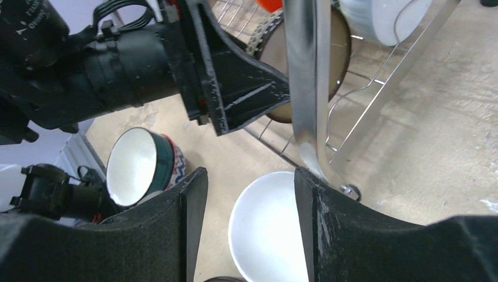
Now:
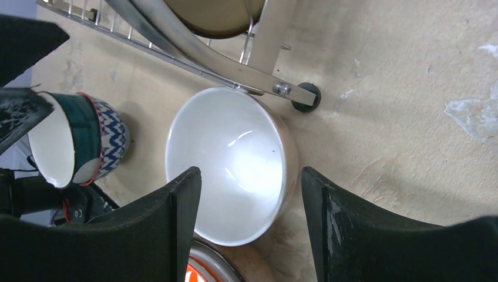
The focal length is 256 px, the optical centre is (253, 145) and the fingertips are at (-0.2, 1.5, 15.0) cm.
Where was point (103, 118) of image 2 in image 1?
[177, 160]
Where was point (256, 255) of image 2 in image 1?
out of view
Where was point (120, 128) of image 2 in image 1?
[184, 171]
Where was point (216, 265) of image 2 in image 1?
out of view
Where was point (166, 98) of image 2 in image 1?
[229, 160]
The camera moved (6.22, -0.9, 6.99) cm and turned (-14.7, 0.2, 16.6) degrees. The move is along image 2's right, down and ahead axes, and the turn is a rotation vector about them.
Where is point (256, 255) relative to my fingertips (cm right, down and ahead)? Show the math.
Same point in image 1: out of view, so can't triangulate
Depth ≈ 20.9 cm
Right of the camera = (x − centre x) × depth ÷ focal length = (256 − 253) × 20.9 ÷ 256 = 0.2 cm
Down from the camera = (y − centre y) × depth ÷ focal length = (255 − 145) × 20.9 ÷ 256 = 9.0 cm
From the fingertips = (right, down, depth) − fingertips = (0.2, 9.0, 20.9) − (-0.2, 1.5, 15.0) = (0.4, 7.5, 5.9) cm
Between the fingers? no
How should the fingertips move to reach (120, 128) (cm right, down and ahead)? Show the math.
Same point in image 1: (184, 171)
Lens distortion: small
Corrected for the turn = (184, 171) rotated by (14.7, -0.2, -16.6) degrees = (184, 125)
Shift in x = 184 − 120 = 64 px
Pixels from centre = 184 − 253 = -69 px
Depth = (focal length × move right − pixels from centre × move ahead) ÷ shift = (256 × 6.22 − (-69) × 6.99) ÷ 64 = (1592.32 − (-482.31)) ÷ 64 = 2074.63 ÷ 64 = 32.4 cm
Right of the camera ≈ -17.1 cm
Down from the camera ≈ -2.2 cm
From the fingertips = (right, down, depth) − fingertips = (-17.1, -2.2, 32.4) − (-0.2, 1.5, 15.0) = (-16.9, -3.7, 17.4) cm
Between the fingers? no
